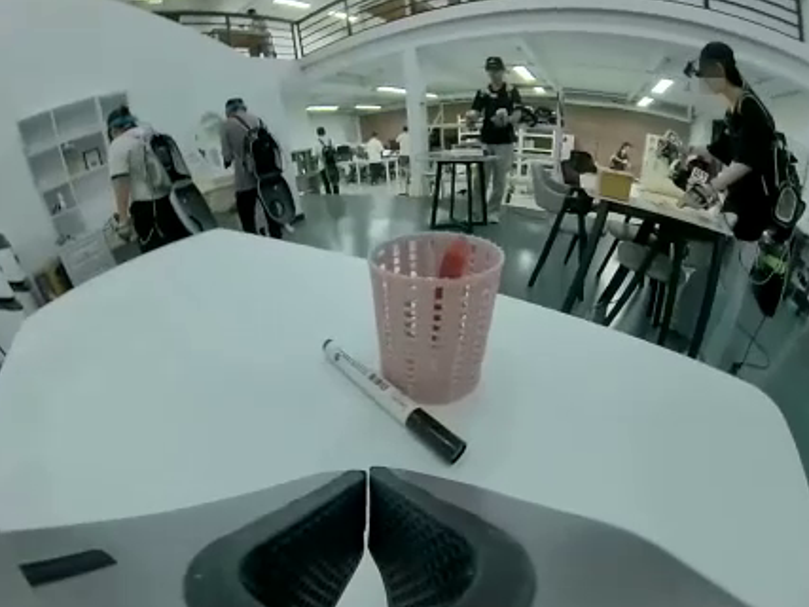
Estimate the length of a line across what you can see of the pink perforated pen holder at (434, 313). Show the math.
Actual size ≈ 7.4 cm
Edge pixels: (375, 305), (490, 328)
Size in pixels = sqrt((490 - 375)^2 + (328 - 305)^2) = 117 px
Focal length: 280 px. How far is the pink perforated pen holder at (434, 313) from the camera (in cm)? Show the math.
Distance = focal length * actual size / size in pixels = 280 * 7.4 / 117 = 17.7 cm
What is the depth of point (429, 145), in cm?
419.7
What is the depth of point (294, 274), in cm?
42.0
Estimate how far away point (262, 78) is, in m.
2.92
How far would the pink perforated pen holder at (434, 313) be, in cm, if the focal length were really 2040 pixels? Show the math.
Distance = focal length * actual size / size in pixels = 2040 * 7.4 / 117 = 129.0 cm
